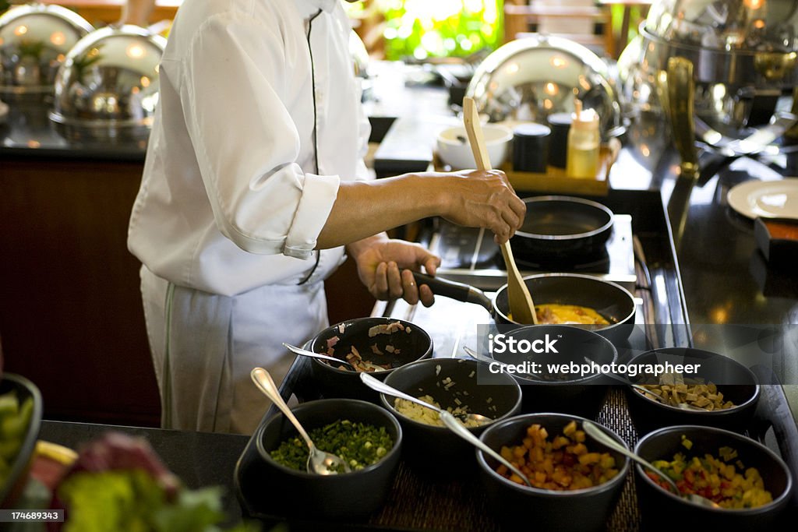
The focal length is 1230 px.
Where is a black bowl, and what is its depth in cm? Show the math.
Location: (328, 487)
Edges: (266, 472), (400, 455)
Span in pixels = sqrt((400 - 266)^2 + (472 - 455)^2) = 135 px
Physical span: about 14.5 cm
Depth = focal length * physical span / span in pixels = 1230 * 14.5 / 135 = 132.1 cm
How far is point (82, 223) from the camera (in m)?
2.600
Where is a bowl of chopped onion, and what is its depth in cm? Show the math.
Location: (450, 396)
Edges: (401, 425), (514, 380)
Span in pixels = sqrt((514 - 401)^2 + (425 - 380)^2) = 122 px
Physical span: about 14.8 cm
Depth = focal length * physical span / span in pixels = 1230 * 14.8 / 122 = 149.2 cm
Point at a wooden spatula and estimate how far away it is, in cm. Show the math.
Location: (512, 273)
Edges: (466, 96), (527, 323)
Span in pixels = sqrt((527 - 466)^2 + (323 - 96)^2) = 235 px
Physical span: about 32.9 cm
Depth = focal length * physical span / span in pixels = 1230 * 32.9 / 235 = 172.2 cm
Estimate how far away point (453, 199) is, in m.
1.639
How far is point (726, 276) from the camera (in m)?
1.885
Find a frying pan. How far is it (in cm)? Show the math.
Location: (552, 293)
Edges: (417, 281), (633, 307)
Span in pixels = sqrt((633 - 417)^2 + (307 - 281)^2) = 218 px
Physical span: about 32.0 cm
Depth = focal length * physical span / span in pixels = 1230 * 32.0 / 218 = 180.6 cm
